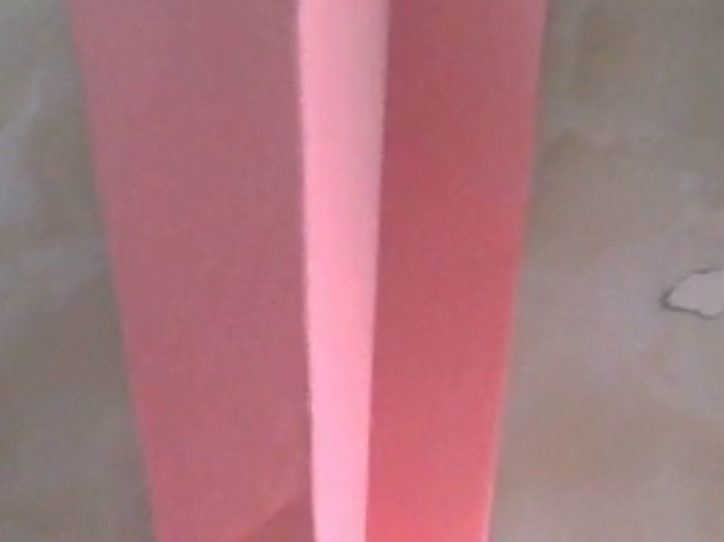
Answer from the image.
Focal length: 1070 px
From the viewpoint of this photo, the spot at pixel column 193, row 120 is 0.158 m away.
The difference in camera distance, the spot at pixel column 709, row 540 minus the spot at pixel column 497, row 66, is -0.034 m.
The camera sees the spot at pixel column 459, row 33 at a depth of 0.166 m.
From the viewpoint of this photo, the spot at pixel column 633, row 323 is 0.144 m away.
